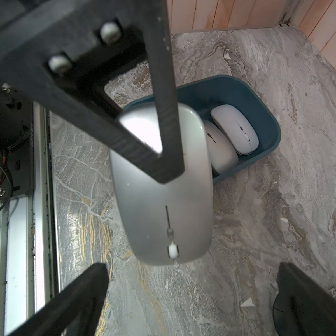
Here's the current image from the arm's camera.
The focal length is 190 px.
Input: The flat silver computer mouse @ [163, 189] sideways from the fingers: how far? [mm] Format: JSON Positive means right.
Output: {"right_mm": -19}
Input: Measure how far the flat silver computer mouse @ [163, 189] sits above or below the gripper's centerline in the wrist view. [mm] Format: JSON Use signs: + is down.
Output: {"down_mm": -29}
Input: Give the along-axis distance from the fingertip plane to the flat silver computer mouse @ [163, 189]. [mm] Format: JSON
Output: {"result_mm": 26}
